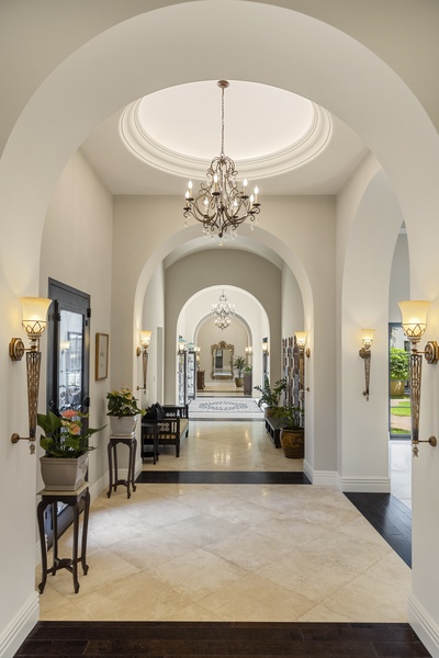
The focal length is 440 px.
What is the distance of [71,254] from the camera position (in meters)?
4.76

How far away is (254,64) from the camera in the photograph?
9.98 feet

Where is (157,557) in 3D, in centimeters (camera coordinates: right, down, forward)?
(-56, 208, 400)

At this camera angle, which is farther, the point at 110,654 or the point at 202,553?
the point at 202,553

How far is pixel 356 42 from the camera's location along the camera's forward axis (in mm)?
2586

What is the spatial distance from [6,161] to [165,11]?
1.27m

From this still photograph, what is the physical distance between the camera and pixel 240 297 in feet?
63.8

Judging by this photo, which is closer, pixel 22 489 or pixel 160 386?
pixel 22 489

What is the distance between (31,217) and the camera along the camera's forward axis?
9.98ft

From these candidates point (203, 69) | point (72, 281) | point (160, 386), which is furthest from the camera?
point (160, 386)

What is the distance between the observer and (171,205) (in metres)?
6.46

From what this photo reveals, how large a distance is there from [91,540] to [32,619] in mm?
1412

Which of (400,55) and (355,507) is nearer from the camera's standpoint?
(400,55)

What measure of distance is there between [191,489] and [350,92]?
5.02 metres

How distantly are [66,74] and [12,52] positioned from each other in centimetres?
31

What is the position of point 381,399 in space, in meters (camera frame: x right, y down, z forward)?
(2.19, 0.96, 5.95)

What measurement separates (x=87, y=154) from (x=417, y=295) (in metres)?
4.02

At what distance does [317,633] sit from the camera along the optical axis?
2943 millimetres

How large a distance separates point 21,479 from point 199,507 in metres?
2.88

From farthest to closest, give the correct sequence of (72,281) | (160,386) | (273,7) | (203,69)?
(160,386), (72,281), (203,69), (273,7)

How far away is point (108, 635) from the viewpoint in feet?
9.52

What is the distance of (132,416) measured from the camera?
5.74m

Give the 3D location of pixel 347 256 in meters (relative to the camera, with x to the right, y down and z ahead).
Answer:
(1.70, -0.97, 5.86)
